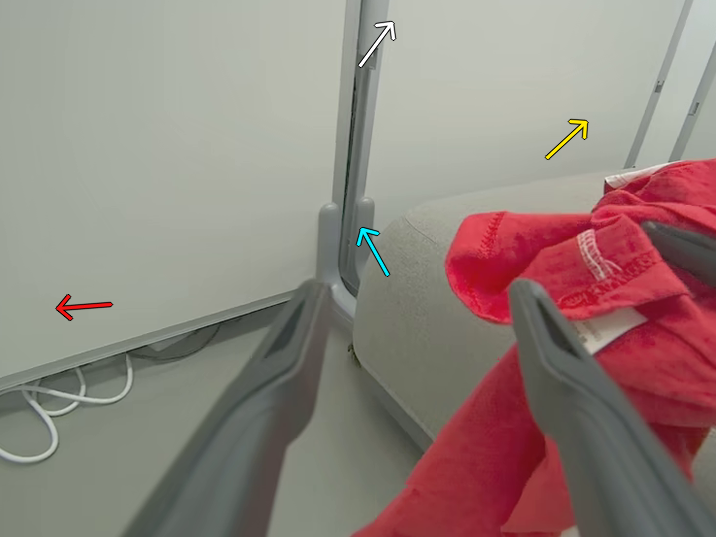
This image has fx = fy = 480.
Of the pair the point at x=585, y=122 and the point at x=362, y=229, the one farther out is the point at x=585, y=122.
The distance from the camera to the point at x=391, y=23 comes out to 74 cm.
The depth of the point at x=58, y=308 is 68 cm.
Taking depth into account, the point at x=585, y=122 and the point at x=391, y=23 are 71 cm apart.
